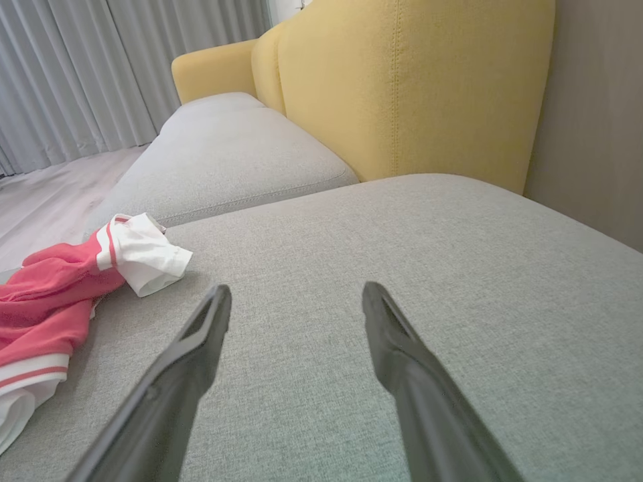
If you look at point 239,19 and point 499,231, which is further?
point 239,19

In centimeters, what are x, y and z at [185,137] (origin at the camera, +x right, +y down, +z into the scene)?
(-42.8, -32.6, 103.4)

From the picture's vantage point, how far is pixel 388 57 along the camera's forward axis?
54.9 centimetres

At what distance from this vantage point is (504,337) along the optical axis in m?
0.209

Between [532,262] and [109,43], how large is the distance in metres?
3.786

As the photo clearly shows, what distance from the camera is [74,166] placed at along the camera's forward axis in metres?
2.831

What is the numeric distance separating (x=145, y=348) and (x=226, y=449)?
10.3 cm

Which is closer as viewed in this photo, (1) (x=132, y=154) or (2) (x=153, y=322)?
(2) (x=153, y=322)

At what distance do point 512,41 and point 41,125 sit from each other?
387.7 cm

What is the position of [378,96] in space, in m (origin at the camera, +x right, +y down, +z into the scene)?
(0.094, -0.245, 0.590)

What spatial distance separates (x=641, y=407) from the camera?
0.164 meters

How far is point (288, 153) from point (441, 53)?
1.088ft

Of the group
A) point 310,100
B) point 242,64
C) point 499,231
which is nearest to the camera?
point 499,231

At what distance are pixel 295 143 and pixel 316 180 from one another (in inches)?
9.09

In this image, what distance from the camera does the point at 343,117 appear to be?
0.756m

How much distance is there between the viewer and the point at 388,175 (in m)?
0.640

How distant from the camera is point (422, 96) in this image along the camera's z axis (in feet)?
1.834

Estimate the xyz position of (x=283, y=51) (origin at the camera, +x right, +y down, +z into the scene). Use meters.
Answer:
(-0.149, -0.733, 1.322)

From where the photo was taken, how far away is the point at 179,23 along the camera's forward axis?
9.881ft

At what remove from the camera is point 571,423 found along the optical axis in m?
0.161

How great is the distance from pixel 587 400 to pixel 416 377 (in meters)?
0.156

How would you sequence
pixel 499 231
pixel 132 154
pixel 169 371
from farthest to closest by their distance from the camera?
pixel 132 154 > pixel 499 231 > pixel 169 371

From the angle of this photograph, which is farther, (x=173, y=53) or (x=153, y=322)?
(x=173, y=53)
